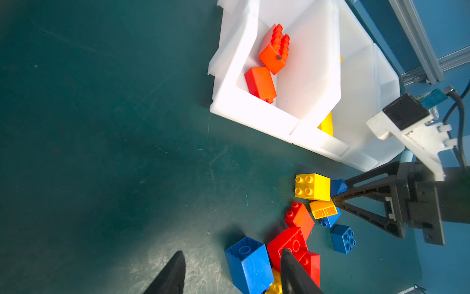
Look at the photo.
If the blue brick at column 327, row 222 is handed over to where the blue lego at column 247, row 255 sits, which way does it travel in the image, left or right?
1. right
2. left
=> 2
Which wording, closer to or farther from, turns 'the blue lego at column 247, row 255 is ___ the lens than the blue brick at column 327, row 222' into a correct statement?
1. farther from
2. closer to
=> 2
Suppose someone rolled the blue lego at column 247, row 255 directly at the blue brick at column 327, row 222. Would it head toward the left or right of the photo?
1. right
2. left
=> 1
